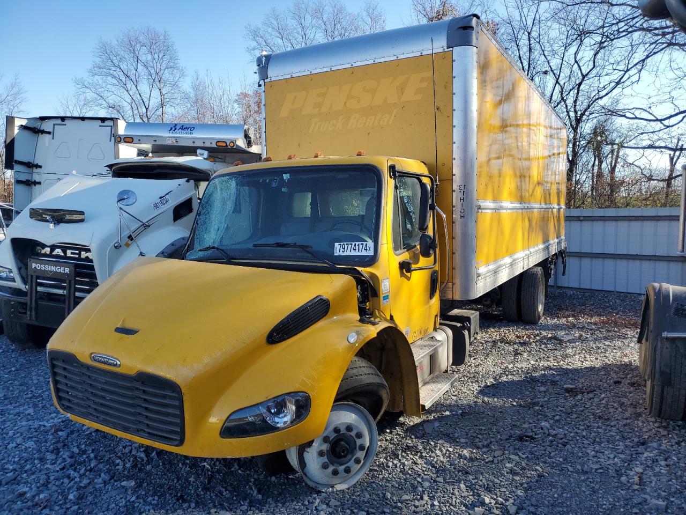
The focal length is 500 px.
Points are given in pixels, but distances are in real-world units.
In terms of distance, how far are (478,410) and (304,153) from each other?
3.27 metres

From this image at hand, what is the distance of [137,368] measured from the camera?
2721 mm

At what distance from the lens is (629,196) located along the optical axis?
689 inches

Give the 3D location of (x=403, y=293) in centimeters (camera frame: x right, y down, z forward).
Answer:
(49, 29, 402)

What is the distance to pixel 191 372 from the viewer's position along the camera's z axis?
2648 millimetres

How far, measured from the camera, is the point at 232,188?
14.1 ft

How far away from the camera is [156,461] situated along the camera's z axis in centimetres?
365

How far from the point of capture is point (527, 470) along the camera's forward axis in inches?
141

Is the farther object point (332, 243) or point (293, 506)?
point (332, 243)

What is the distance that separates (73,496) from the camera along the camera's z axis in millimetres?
3219

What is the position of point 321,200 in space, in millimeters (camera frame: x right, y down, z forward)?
(-169, -455, 3980)

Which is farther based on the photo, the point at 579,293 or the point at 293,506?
the point at 579,293

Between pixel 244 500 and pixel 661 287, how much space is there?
156 inches

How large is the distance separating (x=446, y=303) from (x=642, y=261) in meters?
8.18

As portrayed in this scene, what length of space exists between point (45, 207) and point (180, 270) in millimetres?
3355

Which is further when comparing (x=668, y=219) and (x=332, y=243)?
(x=668, y=219)

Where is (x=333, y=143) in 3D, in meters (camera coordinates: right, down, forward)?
(-0.11, -1.24, 5.42)

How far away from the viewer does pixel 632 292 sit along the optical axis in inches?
456

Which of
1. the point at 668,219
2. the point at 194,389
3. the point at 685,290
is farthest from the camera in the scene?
the point at 668,219

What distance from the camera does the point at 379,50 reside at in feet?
16.9

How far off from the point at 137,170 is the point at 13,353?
122 inches

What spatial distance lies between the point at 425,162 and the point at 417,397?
2.33 m

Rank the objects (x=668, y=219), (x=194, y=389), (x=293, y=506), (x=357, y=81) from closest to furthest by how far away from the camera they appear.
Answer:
(x=194, y=389) < (x=293, y=506) < (x=357, y=81) < (x=668, y=219)
